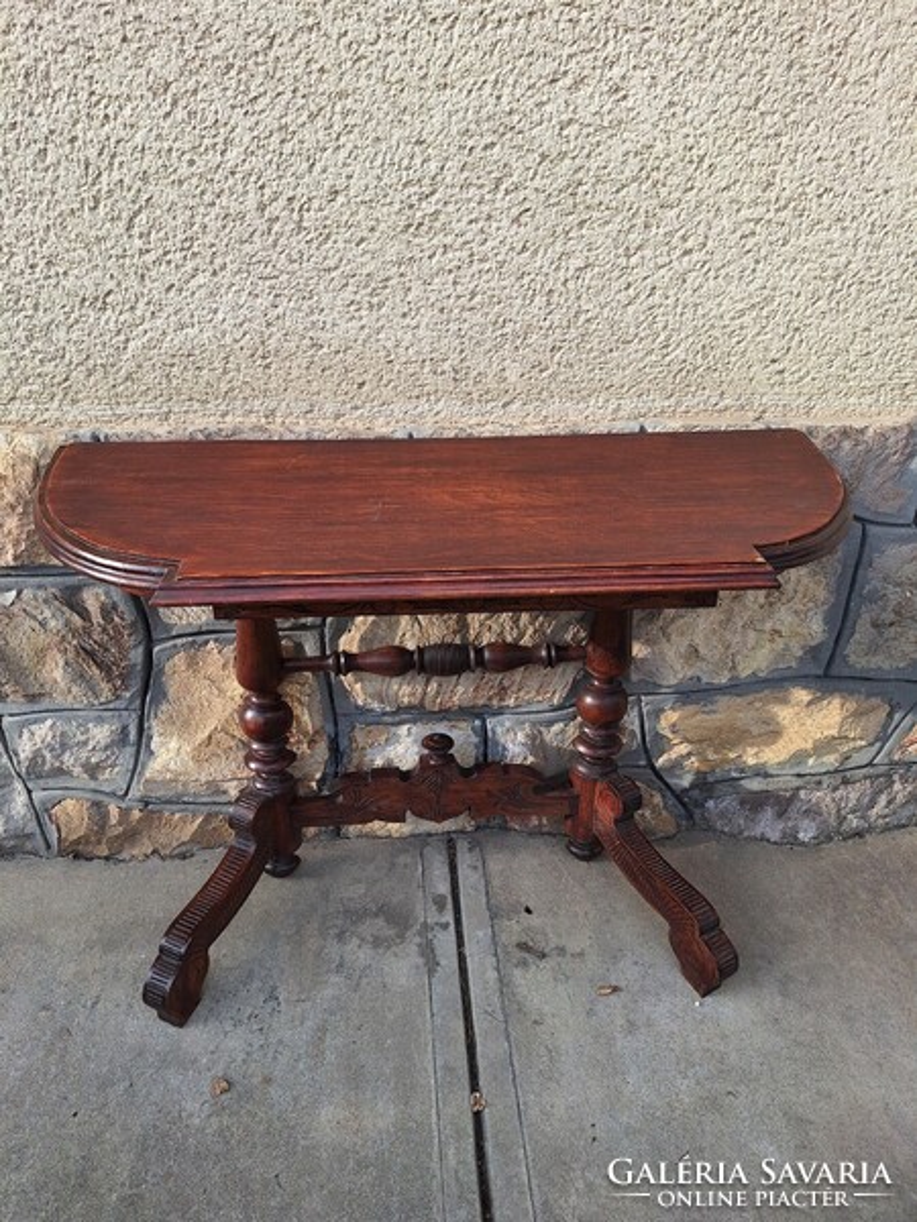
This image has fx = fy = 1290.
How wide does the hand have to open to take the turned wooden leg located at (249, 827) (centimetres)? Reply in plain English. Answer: 10 centimeters
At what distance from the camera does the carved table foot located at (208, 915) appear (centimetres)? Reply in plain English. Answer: Roughly 185 centimeters from the viewpoint.
